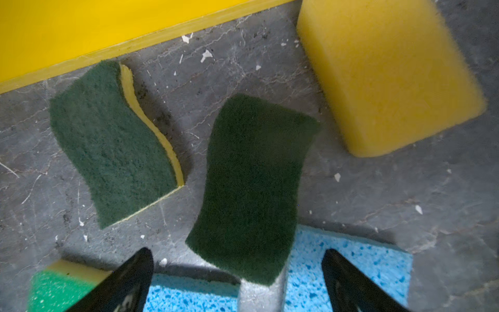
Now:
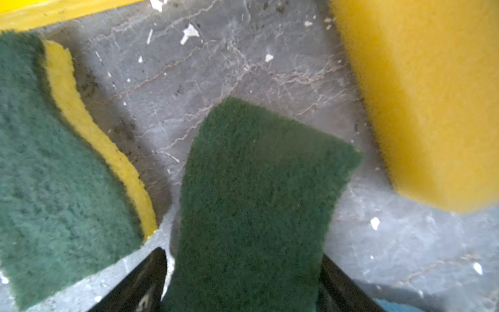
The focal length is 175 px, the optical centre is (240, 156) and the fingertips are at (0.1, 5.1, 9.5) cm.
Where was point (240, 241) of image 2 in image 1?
[245, 180]
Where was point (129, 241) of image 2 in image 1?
[168, 182]
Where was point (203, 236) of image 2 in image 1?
[221, 179]
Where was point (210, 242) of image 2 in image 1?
[225, 182]
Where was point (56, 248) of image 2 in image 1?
[123, 188]
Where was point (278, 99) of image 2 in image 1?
[265, 94]
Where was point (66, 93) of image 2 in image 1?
[130, 95]
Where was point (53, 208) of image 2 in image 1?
[124, 163]
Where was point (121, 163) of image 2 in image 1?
[162, 138]
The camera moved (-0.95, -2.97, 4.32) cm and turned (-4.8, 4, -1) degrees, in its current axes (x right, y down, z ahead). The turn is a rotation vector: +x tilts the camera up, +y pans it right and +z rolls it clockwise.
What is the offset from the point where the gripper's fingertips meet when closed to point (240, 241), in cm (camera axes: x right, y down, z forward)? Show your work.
In image 1: (245, 180)
Lens distortion: small
Without the rotation = (245, 180) rotated by (4.8, -4, 1) degrees = (232, 165)
Shift in y = 165 - 241 = -76 px
Pixels from centre = 165 - 156 = 9 px
Depth = (focal length · move down - pixels from centre · move ahead) / shift = (175 · (-2.97) - 9 · 4.32) / (-76) = (-519.75 - 38.88) / (-76) = -558.63 / (-76) = 7.4 cm
Right of the camera ≈ 0.0 cm
Down from the camera ≈ 3.4 cm
From the fingertips = (right, down, depth) - fingertips = (0.0, 3.4, 7.4) - (0.1, 5.1, 9.5) = (-0.1, -1.7, -2.1) cm
Would the fingertips close on that exact spot? no
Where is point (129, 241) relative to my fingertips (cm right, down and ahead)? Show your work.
In image 1: (168, 182)
Lens distortion: small
Without the rotation = (168, 182) rotated by (4.8, -4, 1) degrees = (154, 166)
Shift in y = 166 - 241 = -75 px
Pixels from centre = 166 - 156 = 10 px
Depth = (focal length · move down - pixels from centre · move ahead) / shift = (175 · (-2.97) - 10 · 4.32) / (-75) = (-519.75 - 43.2) / (-75) = -562.95 / (-75) = 7.5 cm
Right of the camera ≈ -4.8 cm
Down from the camera ≈ 3.4 cm
From the fingertips = (right, down, depth) - fingertips = (-4.8, 3.4, 7.5) - (0.1, 5.1, 9.5) = (-4.9, -1.7, -2.0) cm
Would the fingertips close on that exact spot? no
